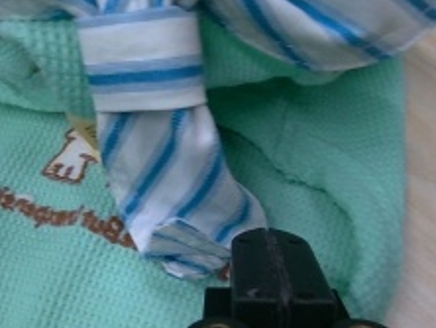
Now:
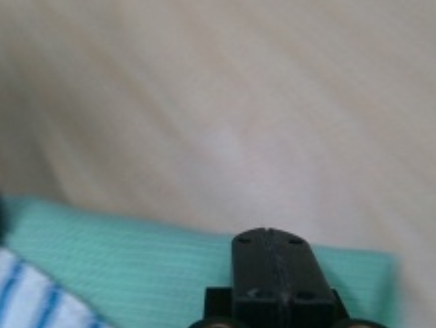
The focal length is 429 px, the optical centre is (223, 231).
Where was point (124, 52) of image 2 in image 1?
out of view
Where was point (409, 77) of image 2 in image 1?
out of view
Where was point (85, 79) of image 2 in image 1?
out of view
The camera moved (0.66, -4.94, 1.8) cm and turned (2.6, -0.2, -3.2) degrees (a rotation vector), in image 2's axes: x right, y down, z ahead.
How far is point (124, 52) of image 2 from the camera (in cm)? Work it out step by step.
Match in image 1: out of view, so can't triangulate
Estimated depth: about 18.5 cm
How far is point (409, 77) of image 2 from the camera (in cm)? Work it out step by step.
Match in image 1: out of view, so can't triangulate
Estimated depth: about 17.0 cm
